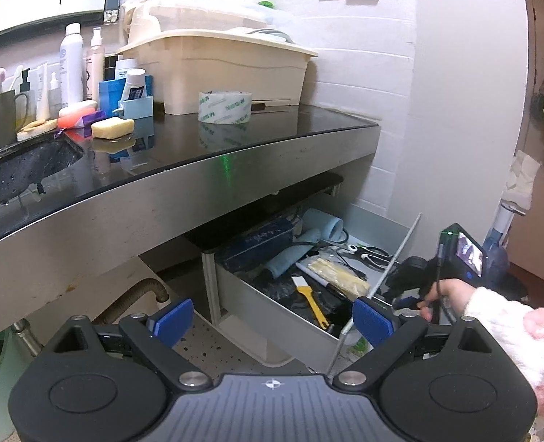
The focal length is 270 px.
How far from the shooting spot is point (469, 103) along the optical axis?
43.0 cm

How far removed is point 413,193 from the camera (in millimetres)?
598

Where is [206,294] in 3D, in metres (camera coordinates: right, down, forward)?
(-0.115, 0.129, 0.454)

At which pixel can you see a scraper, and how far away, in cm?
[312, 299], 48.5 cm

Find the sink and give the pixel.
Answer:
(24, 165)

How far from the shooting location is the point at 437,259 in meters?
0.29

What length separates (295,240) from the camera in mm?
613

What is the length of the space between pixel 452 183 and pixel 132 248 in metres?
0.63

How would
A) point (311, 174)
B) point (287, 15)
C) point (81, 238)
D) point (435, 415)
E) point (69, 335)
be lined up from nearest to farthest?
point (435, 415), point (69, 335), point (81, 238), point (311, 174), point (287, 15)

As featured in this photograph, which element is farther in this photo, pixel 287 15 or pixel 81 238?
pixel 287 15

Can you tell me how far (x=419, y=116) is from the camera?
20.56 inches

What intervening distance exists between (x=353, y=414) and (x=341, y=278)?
1.651ft

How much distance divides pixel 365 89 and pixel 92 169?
0.61 metres

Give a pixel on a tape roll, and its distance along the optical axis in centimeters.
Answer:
(225, 107), 35.7 centimeters

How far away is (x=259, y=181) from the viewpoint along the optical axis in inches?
12.44

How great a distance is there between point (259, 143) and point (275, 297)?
0.974 feet

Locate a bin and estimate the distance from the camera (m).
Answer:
(219, 74), 0.442 m

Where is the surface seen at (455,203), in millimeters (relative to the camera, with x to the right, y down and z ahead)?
(432, -48, 531)

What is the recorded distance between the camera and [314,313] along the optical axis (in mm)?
460

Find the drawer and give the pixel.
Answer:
(274,310)

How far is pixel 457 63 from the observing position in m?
0.41

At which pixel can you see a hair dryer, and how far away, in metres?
(313, 238), 0.616 metres
